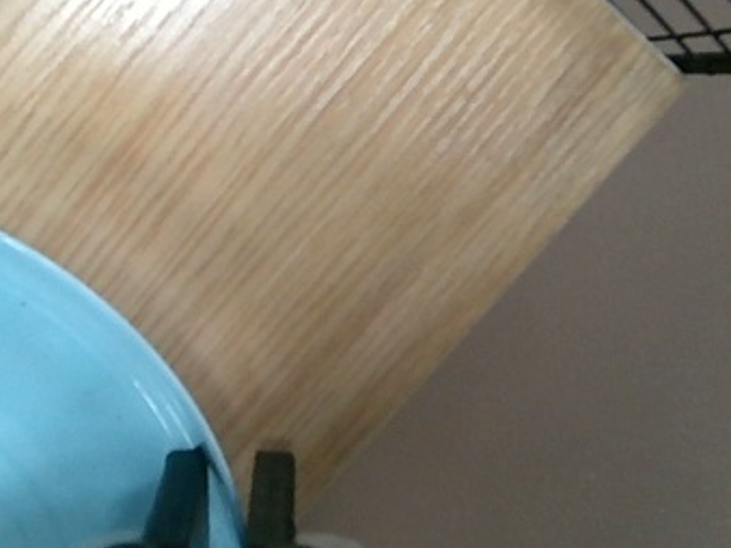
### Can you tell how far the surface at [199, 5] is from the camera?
15.3 centimeters.

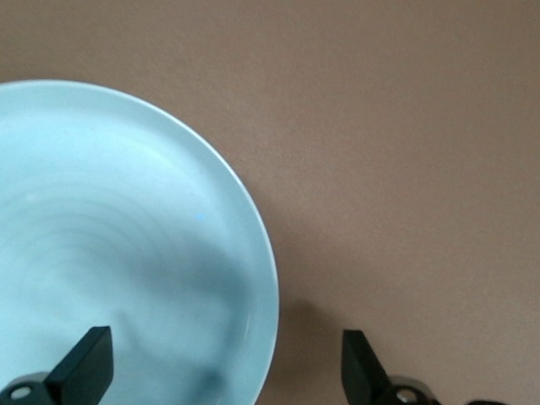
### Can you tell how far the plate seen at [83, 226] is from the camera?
17.5 centimeters.

